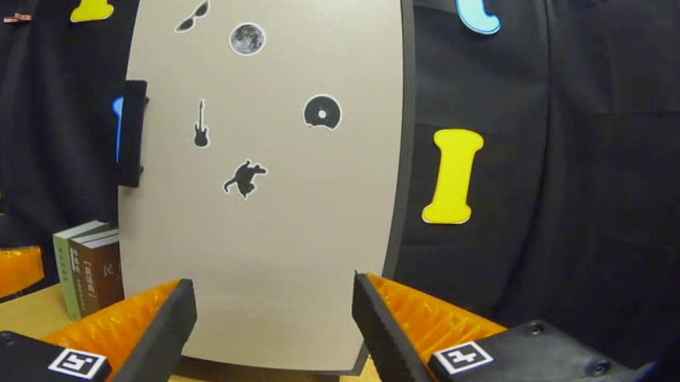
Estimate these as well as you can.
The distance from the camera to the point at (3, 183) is 24.7 inches.
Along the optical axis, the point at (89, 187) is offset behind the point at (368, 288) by 22.5 inches.
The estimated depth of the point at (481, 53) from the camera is 33.4 inches.
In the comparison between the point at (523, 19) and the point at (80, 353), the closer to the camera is the point at (80, 353).
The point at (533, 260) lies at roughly 35.1 inches from the camera.
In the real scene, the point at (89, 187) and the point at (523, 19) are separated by 56.2 inches, point to point.
